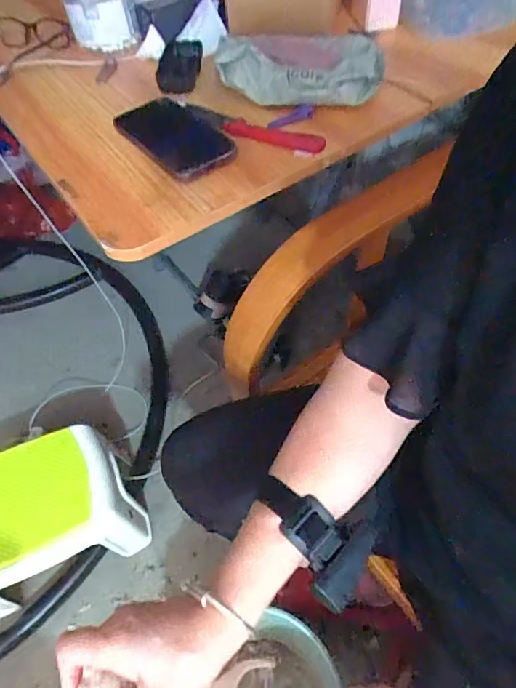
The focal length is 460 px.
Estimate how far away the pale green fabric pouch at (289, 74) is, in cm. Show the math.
Endpoints: (218, 72), (385, 69)
Actual span ≈ 20.7 cm
Span in pixels = √((385 - 218)² + (72 - 69)²) = 167 px
Distance = focal length · actual span / span in pixels = 460 · 20.7 / 167 = 57.0 cm
